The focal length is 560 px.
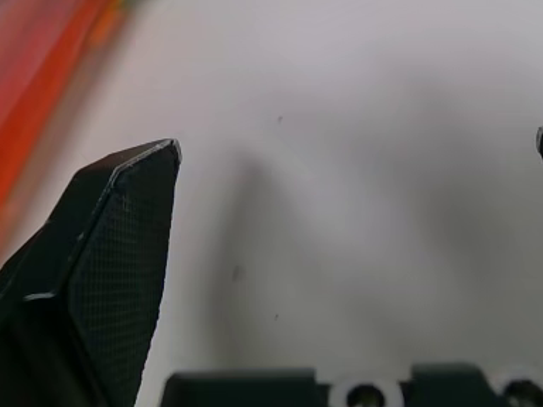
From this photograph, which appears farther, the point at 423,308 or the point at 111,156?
the point at 423,308

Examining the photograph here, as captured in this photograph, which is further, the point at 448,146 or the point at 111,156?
the point at 448,146

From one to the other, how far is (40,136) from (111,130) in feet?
0.063

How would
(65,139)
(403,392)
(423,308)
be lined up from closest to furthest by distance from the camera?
(403,392) < (423,308) < (65,139)

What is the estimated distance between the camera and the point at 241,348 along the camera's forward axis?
0.125 meters

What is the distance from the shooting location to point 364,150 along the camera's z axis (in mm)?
143

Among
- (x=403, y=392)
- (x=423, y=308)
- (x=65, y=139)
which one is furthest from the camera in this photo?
(x=65, y=139)

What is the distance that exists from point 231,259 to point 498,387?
0.277ft

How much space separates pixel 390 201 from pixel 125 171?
0.245ft

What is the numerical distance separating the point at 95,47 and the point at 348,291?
10.9cm

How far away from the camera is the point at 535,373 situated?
0.056 m

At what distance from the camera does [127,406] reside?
7.7cm

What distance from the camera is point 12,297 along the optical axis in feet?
0.205

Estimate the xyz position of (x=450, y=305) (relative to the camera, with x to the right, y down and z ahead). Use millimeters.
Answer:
(39, 22, 122)

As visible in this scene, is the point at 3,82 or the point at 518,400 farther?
the point at 3,82

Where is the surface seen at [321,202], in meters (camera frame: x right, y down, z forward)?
(0.013, 0.000, 0.138)

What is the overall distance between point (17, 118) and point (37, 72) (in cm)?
1.4

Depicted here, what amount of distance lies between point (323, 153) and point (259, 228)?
0.026 m

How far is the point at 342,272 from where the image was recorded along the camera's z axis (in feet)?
0.425

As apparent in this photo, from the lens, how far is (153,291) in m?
0.088

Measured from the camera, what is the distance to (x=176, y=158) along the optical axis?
104mm

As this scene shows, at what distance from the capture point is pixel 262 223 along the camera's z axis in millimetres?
137

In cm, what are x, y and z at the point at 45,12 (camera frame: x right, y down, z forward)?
(-6.3, -5.4, 15.5)
